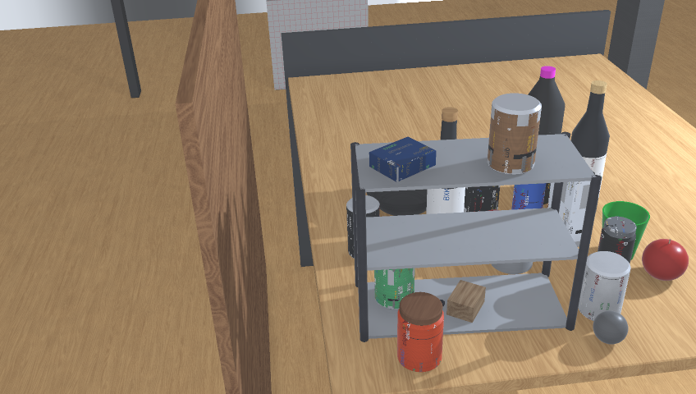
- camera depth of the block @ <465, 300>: 1.2 meters
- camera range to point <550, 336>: 1.2 meters
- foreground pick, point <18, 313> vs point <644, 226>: point <644, 226>
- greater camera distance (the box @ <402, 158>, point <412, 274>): point <412, 274>
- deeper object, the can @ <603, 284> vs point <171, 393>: point <171, 393>
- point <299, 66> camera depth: 2.3 meters
